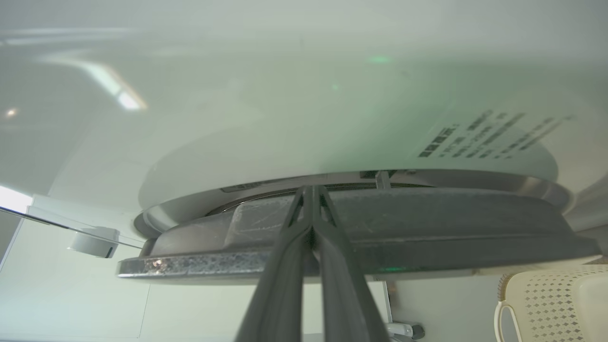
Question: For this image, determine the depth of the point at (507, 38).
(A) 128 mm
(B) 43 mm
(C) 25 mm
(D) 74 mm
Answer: (D) 74 mm

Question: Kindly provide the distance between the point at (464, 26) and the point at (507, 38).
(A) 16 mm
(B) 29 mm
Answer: (A) 16 mm

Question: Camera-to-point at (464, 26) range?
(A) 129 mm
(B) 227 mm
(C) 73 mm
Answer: (C) 73 mm

